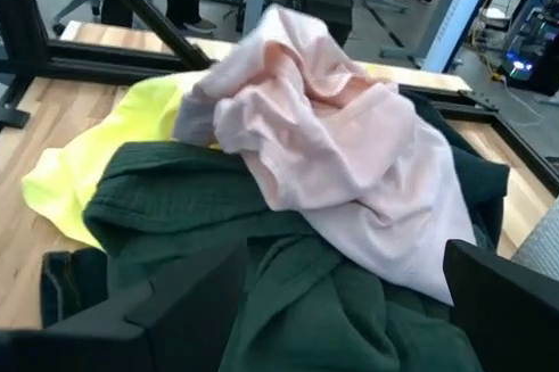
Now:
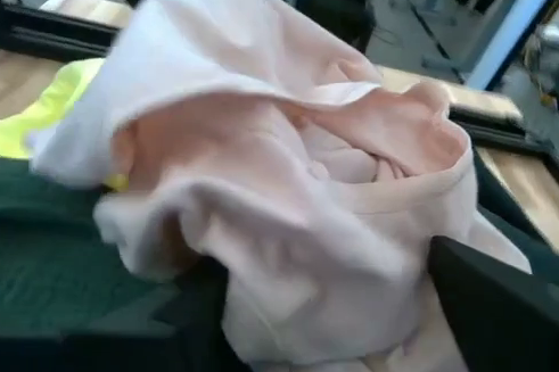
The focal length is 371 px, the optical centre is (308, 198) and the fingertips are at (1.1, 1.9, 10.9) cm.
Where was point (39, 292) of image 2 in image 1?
[206, 203]
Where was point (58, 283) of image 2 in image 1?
[215, 197]
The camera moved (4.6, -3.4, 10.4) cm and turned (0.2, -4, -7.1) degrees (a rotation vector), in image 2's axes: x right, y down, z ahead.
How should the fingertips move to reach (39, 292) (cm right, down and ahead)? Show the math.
Match in image 1: (206, 203)
Lens distortion: small
Corrected for the turn = (206, 203) rotated by (-0.2, 4, 7.1) degrees = (233, 193)
Parallax in x = 233 - 39 = 194 px
Pixels from centre = 233 - 308 = -75 px
Depth = (focal length × move right - pixels from centre × move ahead) / parallax = (371 × 4.6 - (-75) × 10.4) / 194 = (1706.6 - (-780)) / 194 = 2486.6 / 194 = 12.8 cm
Right of the camera = (x - centre x) × depth / focal length = (39 - 308) × 12.8 / 371 = -9.3 cm
Down from the camera = (y - centre y) × depth / focal length = (292 - 198) × 12.8 / 371 = 3.2 cm
From the fingertips = (right, down, depth) - fingertips = (-9.3, 3.2, 12.8) - (1.1, 1.9, 10.9) = (-10.4, 1.3, 1.9) cm
If I closed now, would that point be between the fingertips? no
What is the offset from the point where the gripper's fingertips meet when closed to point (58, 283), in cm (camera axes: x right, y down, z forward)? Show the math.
Match in image 1: (215, 197)
Lens distortion: small
Corrected for the turn = (215, 197) rotated by (-0.2, 4, 7.1) degrees = (243, 189)
Parallax in x = 243 - 58 = 185 px
Pixels from centre = 243 - 308 = -65 px
Depth = (focal length × move right - pixels from centre × move ahead) / parallax = (371 × 4.6 - (-65) × 10.4) / 185 = (1706.6 - (-676)) / 185 = 2382.6 / 185 = 12.9 cm
Right of the camera = (x - centre x) × depth / focal length = (58 - 308) × 12.9 / 371 = -8.7 cm
Down from the camera = (y - centre y) × depth / focal length = (283 - 198) × 12.9 / 371 = 3.0 cm
From the fingertips = (right, down, depth) - fingertips = (-8.7, 3.0, 12.9) - (1.1, 1.9, 10.9) = (-9.8, 1.1, 2.0) cm
If I closed now, would that point be between the fingertips? no
